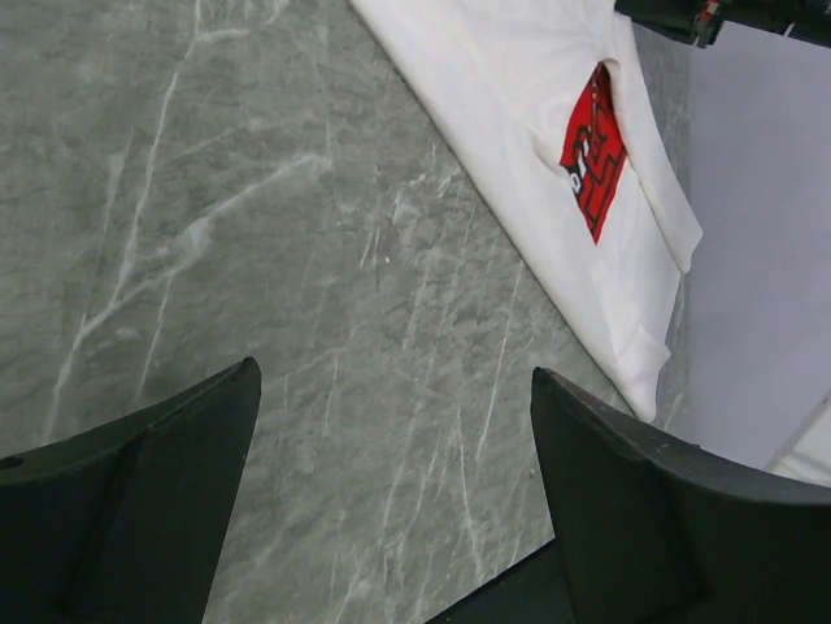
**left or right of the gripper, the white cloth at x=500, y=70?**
From what I can see, right.

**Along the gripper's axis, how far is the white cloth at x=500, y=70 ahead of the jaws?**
About 323 mm, forward only.

